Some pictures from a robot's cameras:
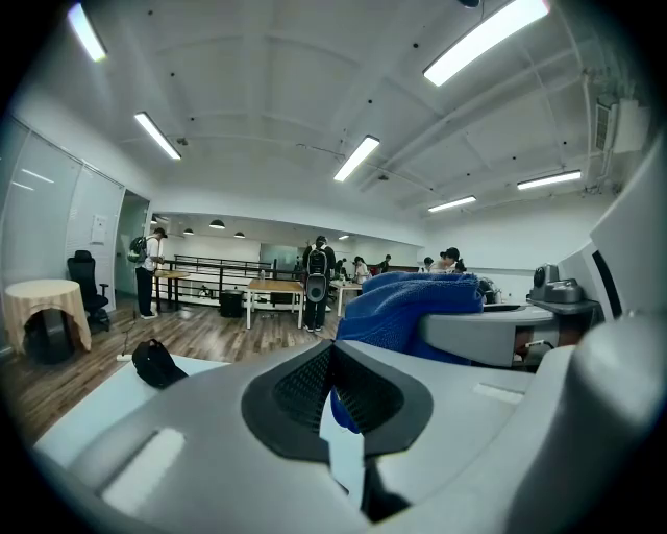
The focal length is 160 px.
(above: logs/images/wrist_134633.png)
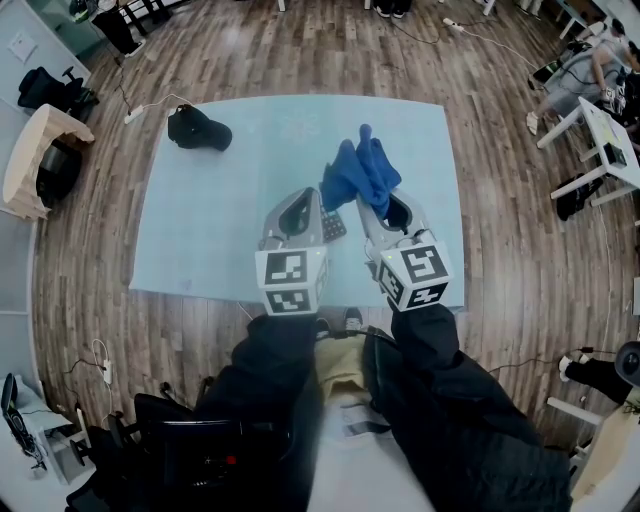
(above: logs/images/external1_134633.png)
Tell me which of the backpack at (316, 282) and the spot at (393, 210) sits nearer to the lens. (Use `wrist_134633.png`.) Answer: the backpack at (316, 282)
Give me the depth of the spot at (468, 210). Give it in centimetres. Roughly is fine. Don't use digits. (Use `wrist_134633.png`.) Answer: three hundred fifty-five centimetres
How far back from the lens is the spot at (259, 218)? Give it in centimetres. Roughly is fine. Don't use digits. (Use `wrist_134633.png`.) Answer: three hundred thirty-four centimetres
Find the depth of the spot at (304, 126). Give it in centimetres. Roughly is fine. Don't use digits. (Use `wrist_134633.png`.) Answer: two hundred twenty-seven centimetres
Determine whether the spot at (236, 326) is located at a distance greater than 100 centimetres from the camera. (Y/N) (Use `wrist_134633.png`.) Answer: Y
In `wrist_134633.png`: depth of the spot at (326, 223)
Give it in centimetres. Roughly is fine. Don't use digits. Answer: three hundred eighty-eight centimetres
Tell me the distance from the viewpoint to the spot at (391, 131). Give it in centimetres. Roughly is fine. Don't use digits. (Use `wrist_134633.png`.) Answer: two hundred fifteen centimetres
